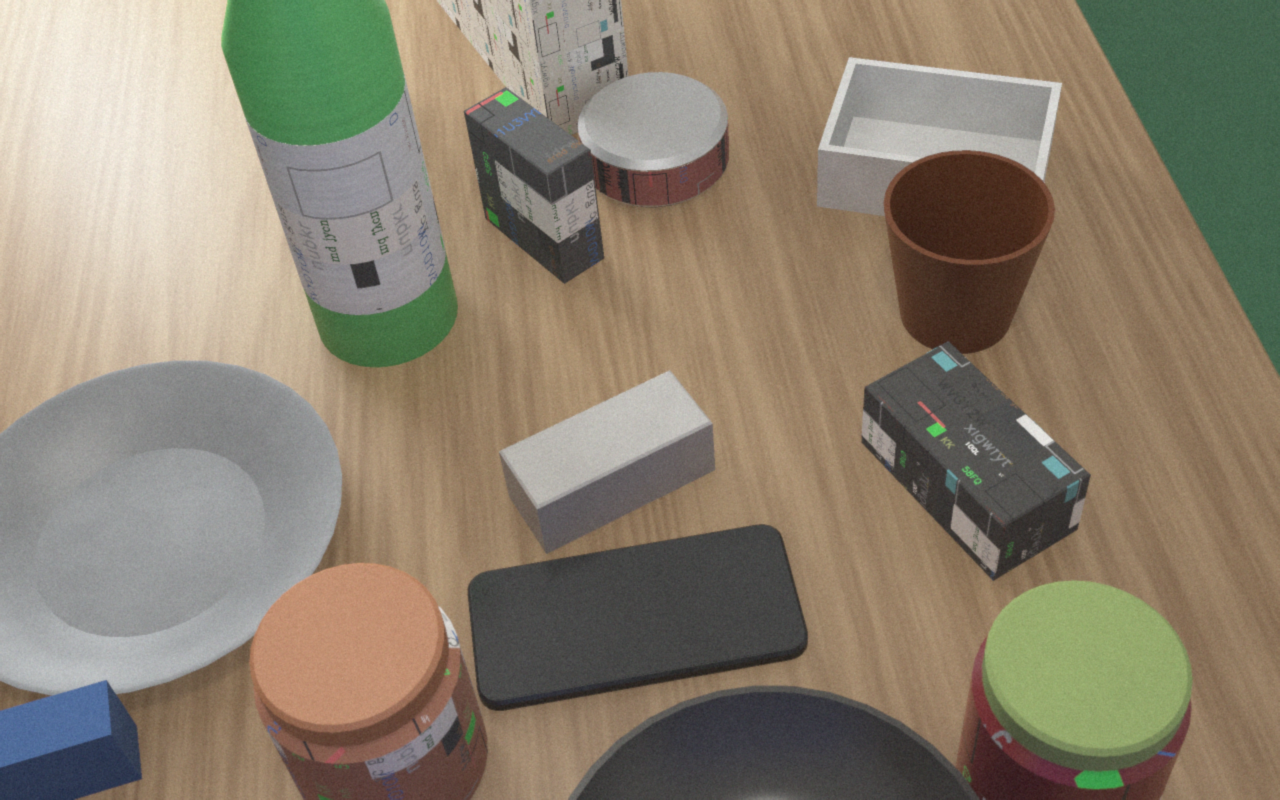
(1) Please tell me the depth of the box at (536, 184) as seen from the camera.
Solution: About 78.9 centimetres
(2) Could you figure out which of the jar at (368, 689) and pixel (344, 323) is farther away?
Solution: Pixel (344, 323)
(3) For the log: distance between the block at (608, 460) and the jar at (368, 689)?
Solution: About 18.1 centimetres
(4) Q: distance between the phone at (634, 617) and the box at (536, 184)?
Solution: About 23.9 centimetres
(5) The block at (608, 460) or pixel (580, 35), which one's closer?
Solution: The block at (608, 460)
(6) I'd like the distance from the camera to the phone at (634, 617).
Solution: About 68.2 centimetres
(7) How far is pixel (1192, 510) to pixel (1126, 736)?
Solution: About 20.9 centimetres
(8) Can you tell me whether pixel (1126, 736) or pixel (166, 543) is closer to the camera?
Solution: Pixel (1126, 736)
